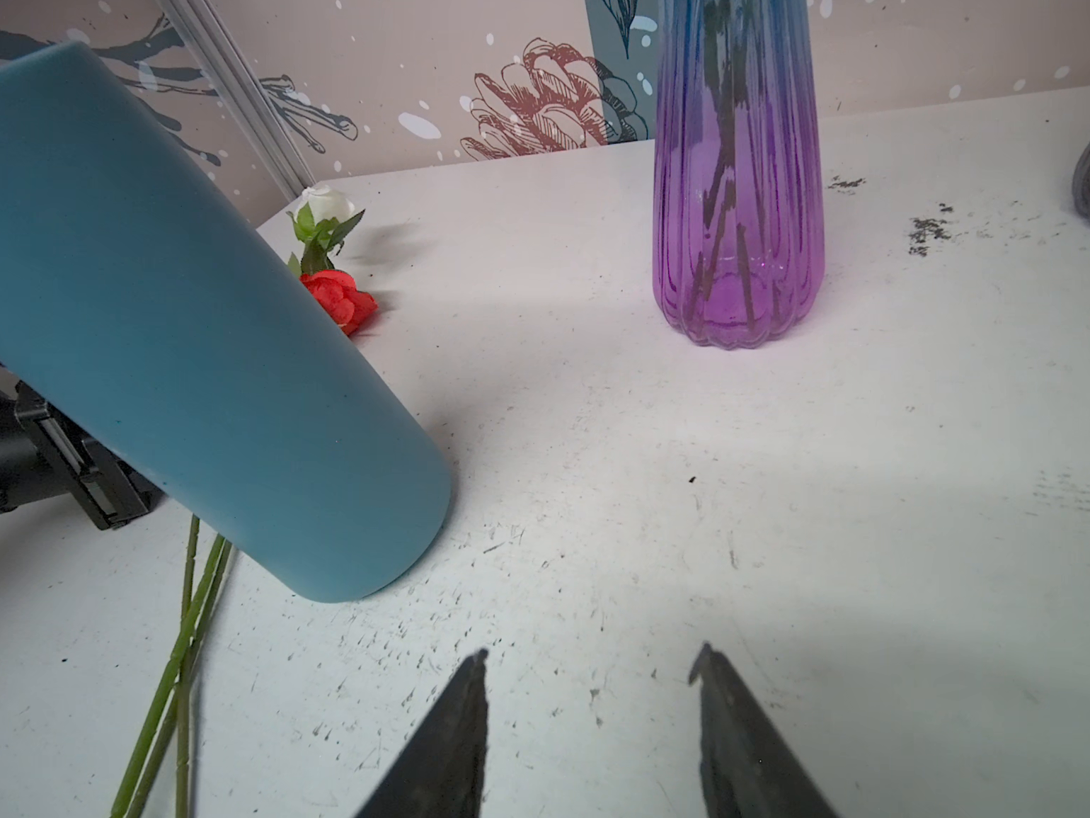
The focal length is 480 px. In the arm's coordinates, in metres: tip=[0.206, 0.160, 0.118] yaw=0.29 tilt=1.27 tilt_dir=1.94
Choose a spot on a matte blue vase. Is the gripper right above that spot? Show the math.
Matte blue vase: at (89, 258)
Going straight down, the gripper lands at: (667, 782)
Error right in the image ≈ -0.127 m
Error up in the image ≈ 0.091 m
Image right, in the arm's axes = (cos(yaw), sin(yaw)) = (cos(0.29), sin(0.29)) = (0.958, 0.286)
Image up, in the arm's axes = (-sin(yaw), cos(yaw)) = (-0.286, 0.958)
Move = error right · image right + error up · image up = -0.127 · (0.958, 0.286) + 0.091 · (-0.286, 0.958) = (-0.148, 0.051) m
New position = tip + move = (0.206, 0.160) + (-0.148, 0.051) = (0.058, 0.211) m
Distance to move = √((-0.148)² + 0.051²) = 0.157 m
Lined up (within 0.02 m)? 0.157 ≥ 0.02, so no
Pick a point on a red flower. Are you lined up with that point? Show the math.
Red flower: at (349, 305)
Going straight down, the gripper lands at: (667, 782)
Error right in the image ≈ -0.228 m
Error up in the image ≈ 0.312 m
Image right, in the arm's axes = (cos(yaw), sin(yaw)) = (cos(0.29), sin(0.29)) = (0.958, 0.286)
Image up, in the arm's axes = (-sin(yaw), cos(yaw)) = (-0.286, 0.958)
Move = error right · image right + error up · image up = -0.228 · (0.958, 0.286) + 0.312 · (-0.286, 0.958) = (-0.308, 0.234) m
New position = tip + move = (0.206, 0.160) + (-0.308, 0.234) = (-0.102, 0.394) m
Distance to move = √((-0.308)² + 0.234²) = 0.387 m
Lined up (within 0.02 m)? 0.387 ≥ 0.02, so no
